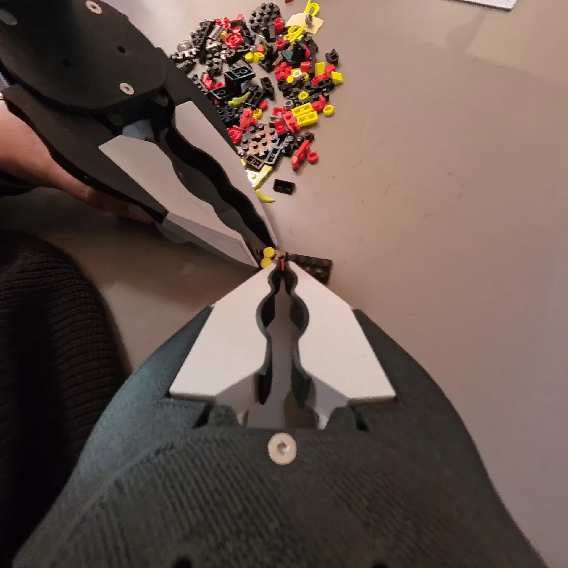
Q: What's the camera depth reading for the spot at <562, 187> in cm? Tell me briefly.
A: About 14.6 centimeters.
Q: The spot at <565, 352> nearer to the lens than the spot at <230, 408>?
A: no
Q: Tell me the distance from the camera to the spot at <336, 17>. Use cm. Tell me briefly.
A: About 21.6 centimeters from the camera.
